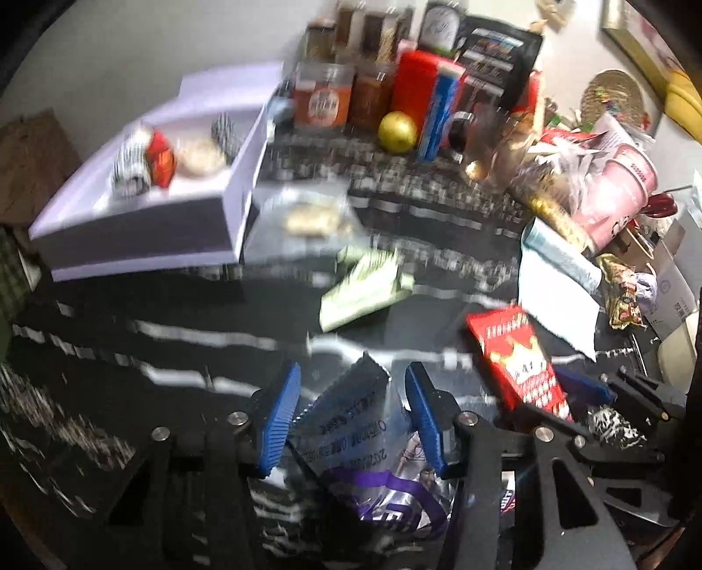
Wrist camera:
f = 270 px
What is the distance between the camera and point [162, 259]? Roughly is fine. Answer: approx. 7 inches
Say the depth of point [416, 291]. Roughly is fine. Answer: approx. 7 inches
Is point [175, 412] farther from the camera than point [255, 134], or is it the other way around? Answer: point [255, 134]
